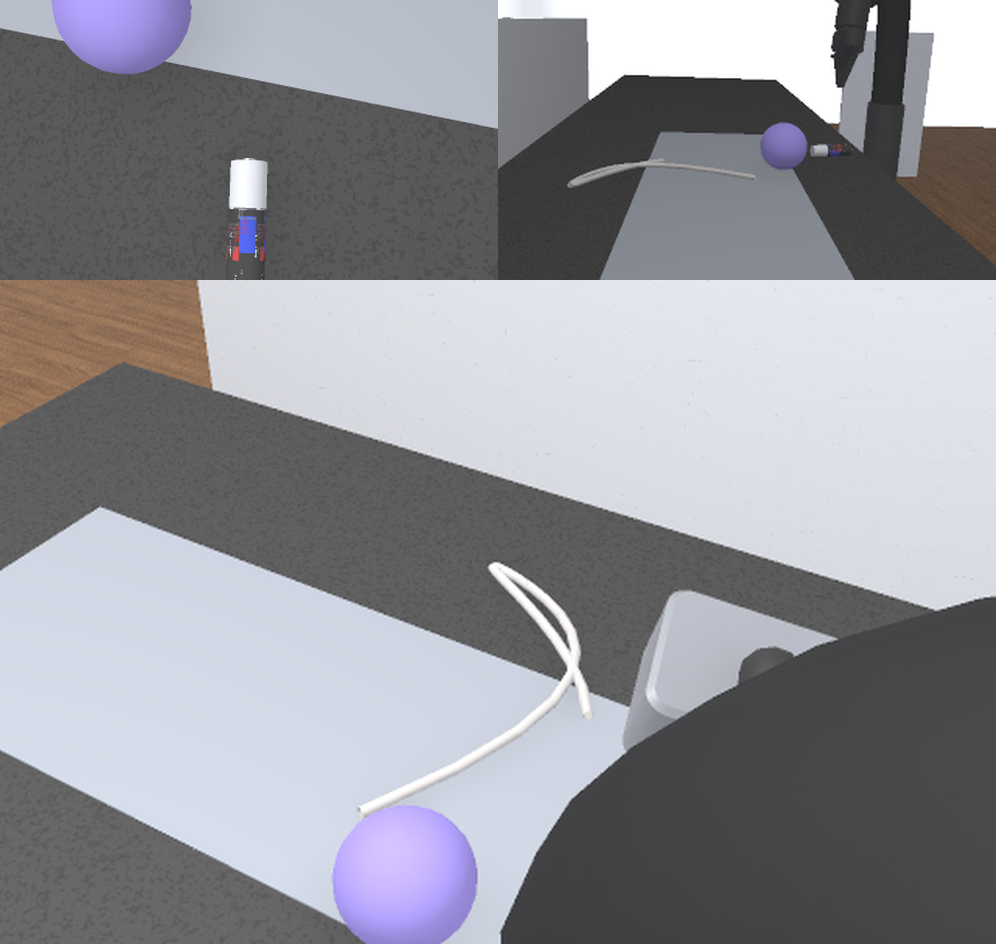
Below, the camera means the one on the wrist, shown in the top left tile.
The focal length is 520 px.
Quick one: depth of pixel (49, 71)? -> Around 30.6 centimetres.
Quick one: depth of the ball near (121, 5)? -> Around 23.0 centimetres.
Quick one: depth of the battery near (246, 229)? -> Around 24.8 centimetres.
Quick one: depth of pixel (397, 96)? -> Around 25.8 centimetres.
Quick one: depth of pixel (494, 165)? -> Around 24.4 centimetres.
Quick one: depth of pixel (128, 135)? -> Around 28.8 centimetres.
